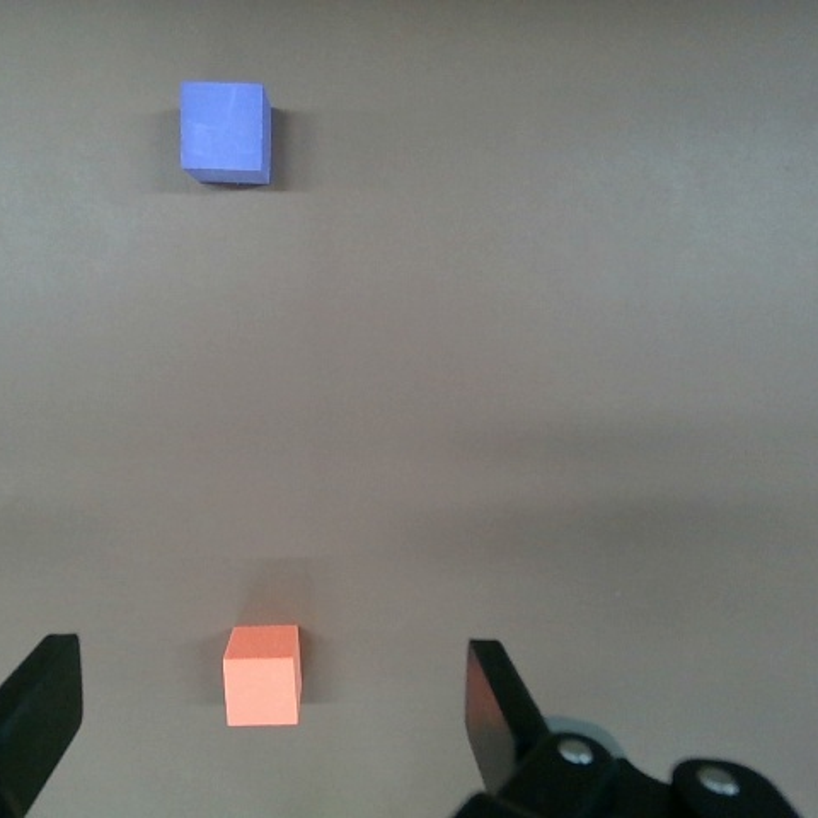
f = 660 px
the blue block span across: 64 mm
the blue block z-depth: 475 mm
